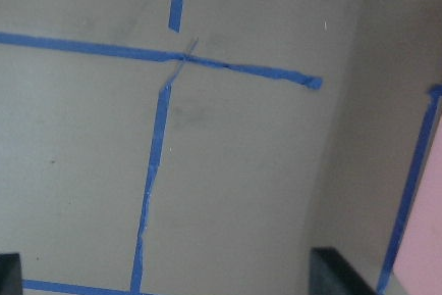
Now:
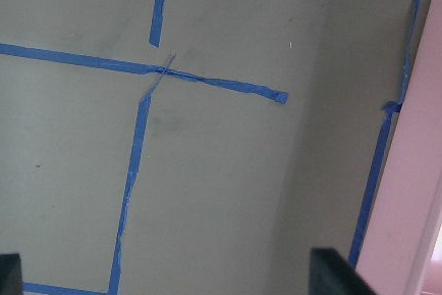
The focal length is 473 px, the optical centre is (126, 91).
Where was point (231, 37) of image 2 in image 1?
[259, 18]
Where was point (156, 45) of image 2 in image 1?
[176, 30]
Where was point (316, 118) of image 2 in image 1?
[352, 105]
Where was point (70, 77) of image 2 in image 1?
[84, 67]
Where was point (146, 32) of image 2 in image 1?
[165, 16]
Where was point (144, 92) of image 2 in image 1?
[164, 81]
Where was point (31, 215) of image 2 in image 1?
[46, 214]
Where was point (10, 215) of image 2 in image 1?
[25, 214]
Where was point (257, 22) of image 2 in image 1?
[287, 2]
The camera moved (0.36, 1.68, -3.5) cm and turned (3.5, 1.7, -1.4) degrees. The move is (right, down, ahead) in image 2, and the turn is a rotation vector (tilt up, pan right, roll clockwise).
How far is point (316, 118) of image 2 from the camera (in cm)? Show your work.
Match in image 1: (352, 105)
Lens distortion: small
With the camera's turn undone = (352, 105) rotated by (-3.5, -1.7, 1.4) degrees = (335, 139)
Parallax in y = 139 - 118 = 21 px
Pixels from centre = 139 - 91 = 48 px
Depth = (focal length * move down - pixels from centre * move ahead) / parallax = (473 * 1.68 - 48 * (-3.5)) / 21 = (794.64 - (-168)) / 21 = 962.64 / 21 = 45.8 cm
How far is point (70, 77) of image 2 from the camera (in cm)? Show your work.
Match in image 1: (84, 67)
Lens distortion: small
With the camera's turn undone = (84, 67) rotated by (-3.5, -1.7, 1.4) degrees = (70, 95)
Parallax in y = 95 - 77 = 18 px
Pixels from centre = 95 - 91 = 4 px
Depth = (focal length * move down - pixels from centre * move ahead) / parallax = (473 * 1.68 - 4 * (-3.5)) / 18 = (794.64 - (-14)) / 18 = 808.64 / 18 = 44.9 cm
